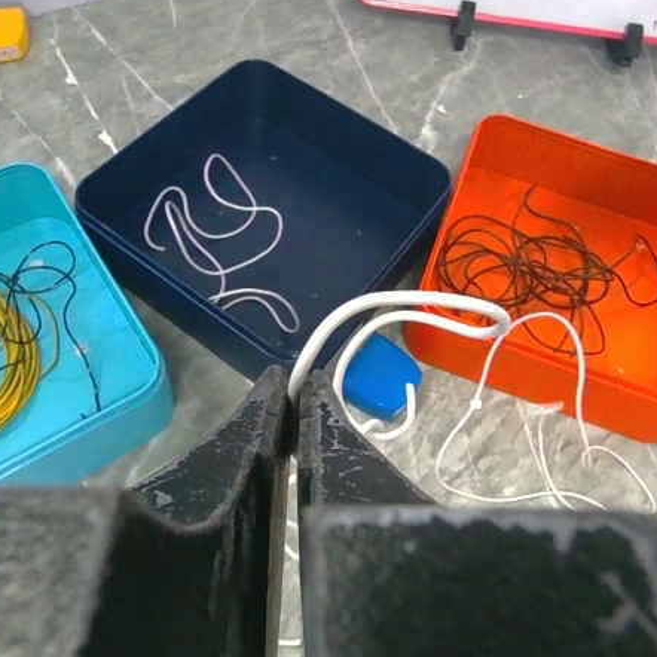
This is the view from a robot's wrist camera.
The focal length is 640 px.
nearest pick (the navy tray at (351,182), the teal tray at (0,211))	teal tray
nearest pick (the orange tray at (622,196), the blue eraser)	blue eraser
the blue eraser breadth (cm)	3.8
